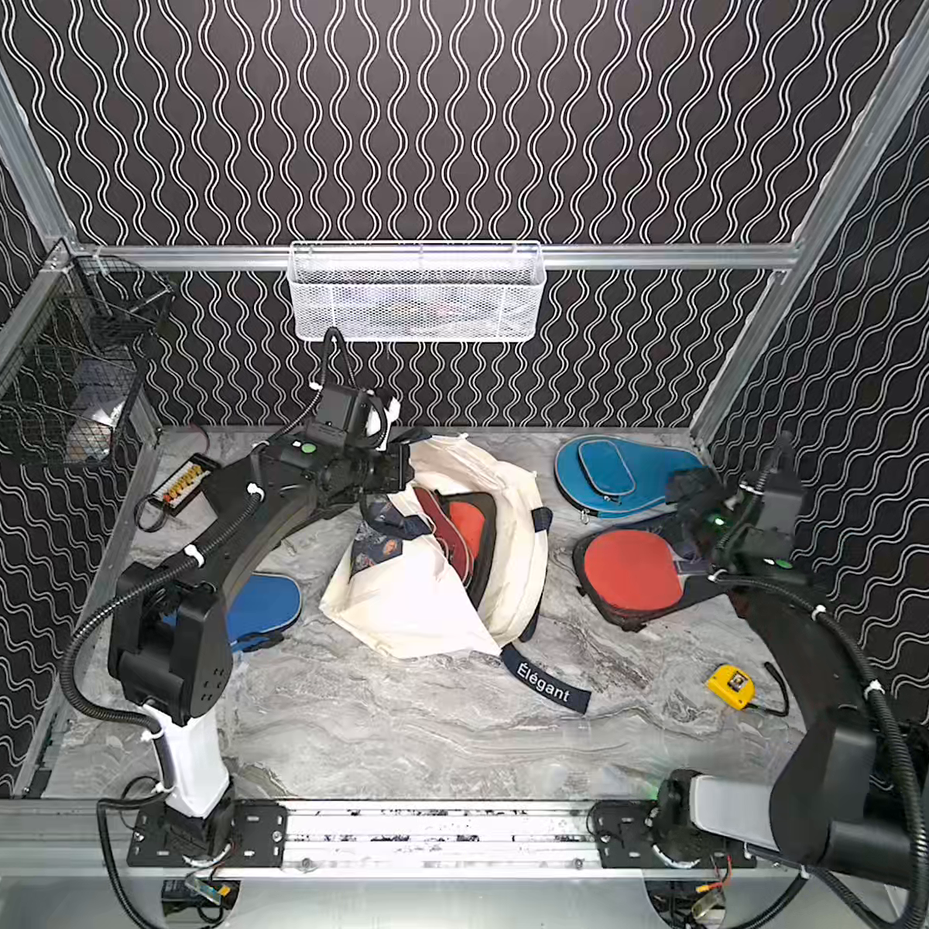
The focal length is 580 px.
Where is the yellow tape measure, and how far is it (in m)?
(733, 685), 0.866 m
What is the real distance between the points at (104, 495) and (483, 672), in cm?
76.4
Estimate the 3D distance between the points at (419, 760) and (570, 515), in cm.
52.8
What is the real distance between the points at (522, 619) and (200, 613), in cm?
51.3
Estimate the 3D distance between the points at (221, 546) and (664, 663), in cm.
73.6
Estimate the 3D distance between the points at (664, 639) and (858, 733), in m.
0.529
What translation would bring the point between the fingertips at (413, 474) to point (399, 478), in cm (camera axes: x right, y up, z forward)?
-2.1, -0.7, -11.0
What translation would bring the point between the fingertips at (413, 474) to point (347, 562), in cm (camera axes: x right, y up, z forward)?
-10.6, -14.2, 7.5
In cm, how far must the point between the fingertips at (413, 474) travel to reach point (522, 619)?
26.7
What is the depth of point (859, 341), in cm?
83.8
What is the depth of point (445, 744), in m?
0.840
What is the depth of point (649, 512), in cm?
108.9
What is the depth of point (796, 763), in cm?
46.3
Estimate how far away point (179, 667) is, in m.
0.485
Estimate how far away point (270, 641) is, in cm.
92.6
